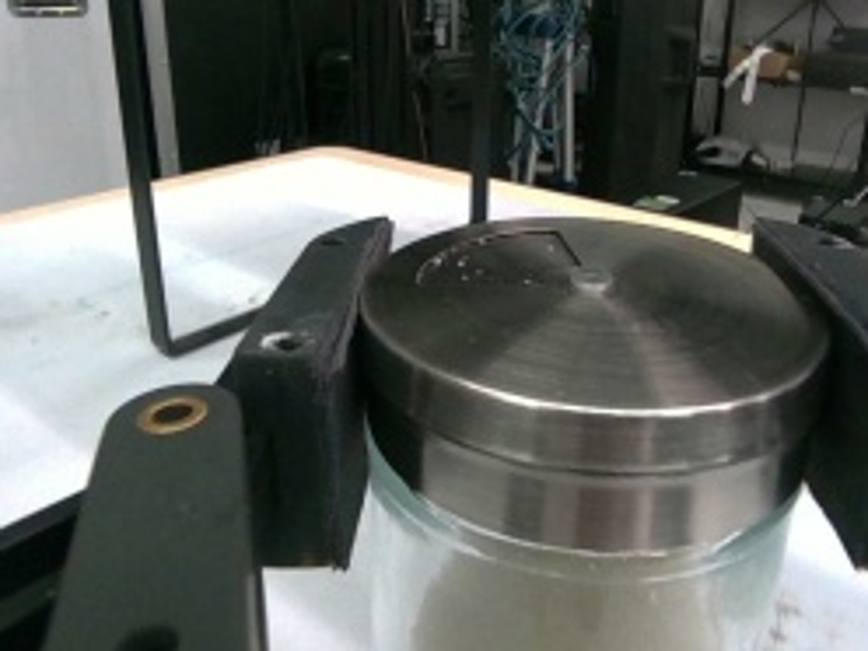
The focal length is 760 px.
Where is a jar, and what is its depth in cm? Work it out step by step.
Location: (589, 351)
Opposite edges: (372, 437), (806, 437)
Size in pixels = 806 − 372 = 434 px
Actual size ≈ 4.4 cm
Depth = focal length × actual size / size in pixels = 760 × 4.4 / 434 = 7.7 cm
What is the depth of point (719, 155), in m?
3.06
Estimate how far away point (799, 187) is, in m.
2.79
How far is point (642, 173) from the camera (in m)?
2.43
